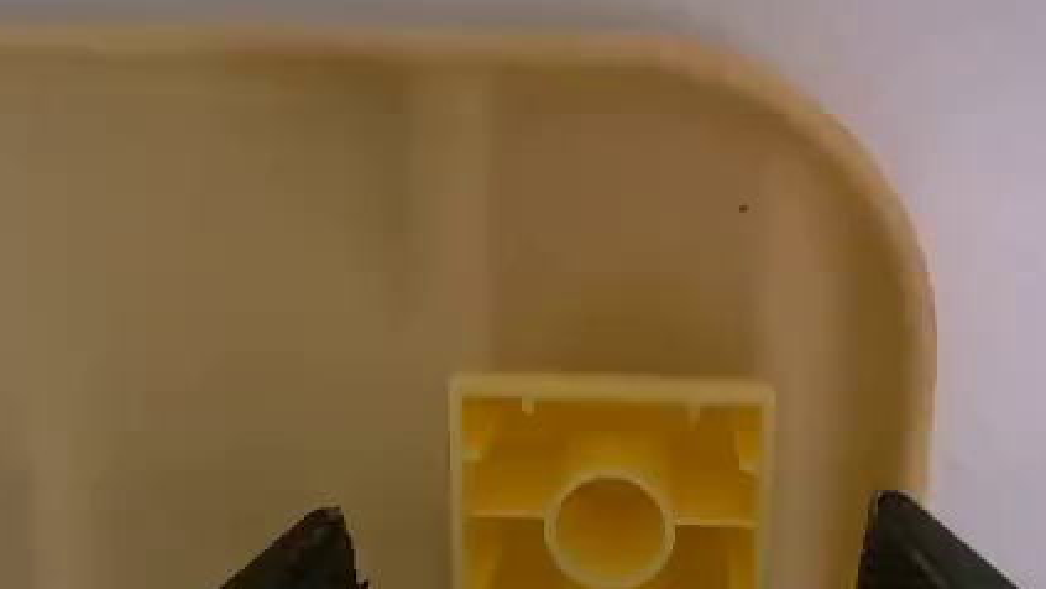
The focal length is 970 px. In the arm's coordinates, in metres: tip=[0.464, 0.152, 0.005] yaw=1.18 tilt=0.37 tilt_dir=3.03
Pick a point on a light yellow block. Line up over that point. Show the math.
Light yellow block: pixel (607, 491)
Where the gripper would land: (607, 553)
Offset right in the image: about -0.001 m
Offset up in the image: about 0.005 m
Image right, in the arm's axes = (cos(yaw), sin(yaw)) = (cos(1.18), sin(1.18)) = (0.381, 0.925)
Image up, in the arm's axes = (-sin(yaw), cos(yaw)) = (-0.925, 0.381)
Move = offset right * image right + offset up * image up = -0.001 * (0.381, 0.925) + 0.005 * (-0.925, 0.381) = (-0.005, 0.001) m
New position = tip + move = (0.464, 0.152) + (-0.005, 0.001) = (0.459, 0.153) m
Length of the move = sqrt((-0.005)^2 + 0.001^2) = 0.005 m
Lined up before moving (within 0.02 m)? 0.005 < 0.02, so yes
